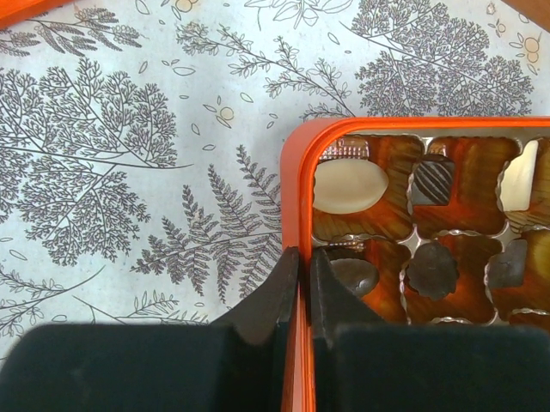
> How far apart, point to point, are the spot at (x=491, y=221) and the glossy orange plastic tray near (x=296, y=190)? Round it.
11 centimetres
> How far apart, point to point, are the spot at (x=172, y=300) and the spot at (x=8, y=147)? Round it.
11 centimetres
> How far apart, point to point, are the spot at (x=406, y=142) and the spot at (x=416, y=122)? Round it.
4 centimetres
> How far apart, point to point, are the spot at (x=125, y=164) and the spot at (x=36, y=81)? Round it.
6 centimetres
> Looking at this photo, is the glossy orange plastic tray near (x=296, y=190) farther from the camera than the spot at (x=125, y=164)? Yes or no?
No
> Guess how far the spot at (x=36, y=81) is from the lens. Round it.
20 centimetres
